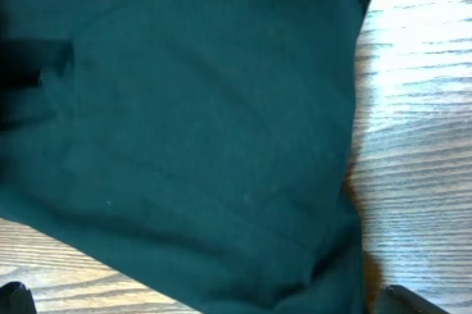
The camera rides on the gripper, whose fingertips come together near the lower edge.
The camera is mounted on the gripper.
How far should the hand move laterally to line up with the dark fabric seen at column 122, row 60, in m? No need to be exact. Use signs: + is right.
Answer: -0.05
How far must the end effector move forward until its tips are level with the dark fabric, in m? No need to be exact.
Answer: 0.20
